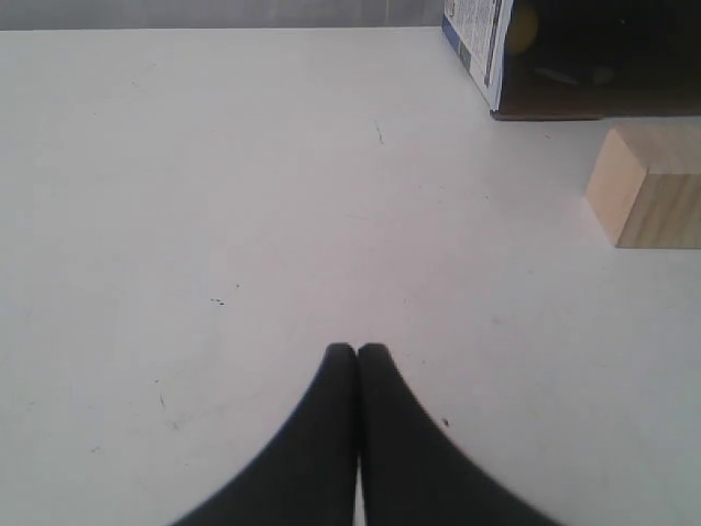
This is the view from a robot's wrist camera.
the surface at <409, 359> distance to camera: 31.4 cm
the surface at <466, 159> distance to camera: 48.1 cm
the surface at <155, 340> distance to camera: 32.0 cm
the surface at <278, 48> distance to camera: 64.7 cm
the surface at <541, 150> distance to camera: 49.1 cm
the surface at <646, 267> distance to camera: 38.1 cm
camera depth of the surface at <117, 21>: 70.1 cm
